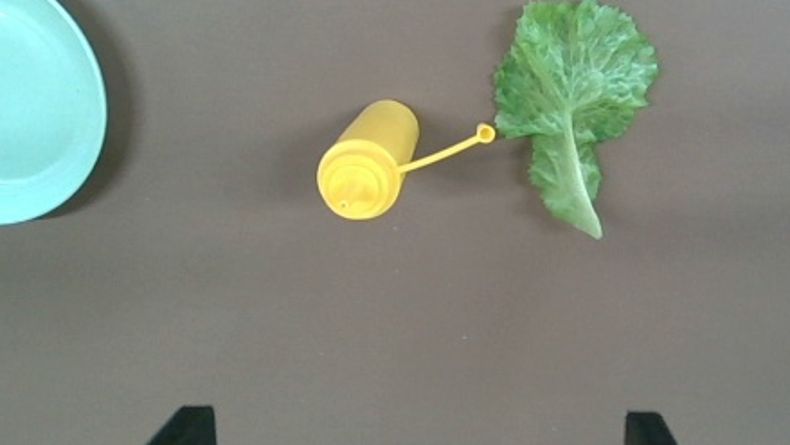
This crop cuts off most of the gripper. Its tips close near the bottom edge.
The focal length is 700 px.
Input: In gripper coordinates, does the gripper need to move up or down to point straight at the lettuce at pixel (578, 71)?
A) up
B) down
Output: A) up
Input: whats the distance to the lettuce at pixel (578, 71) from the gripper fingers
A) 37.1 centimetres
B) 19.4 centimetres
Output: A) 37.1 centimetres
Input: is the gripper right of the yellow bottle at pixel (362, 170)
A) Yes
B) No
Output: A) Yes
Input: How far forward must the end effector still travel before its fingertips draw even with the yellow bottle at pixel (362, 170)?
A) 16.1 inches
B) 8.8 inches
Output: B) 8.8 inches
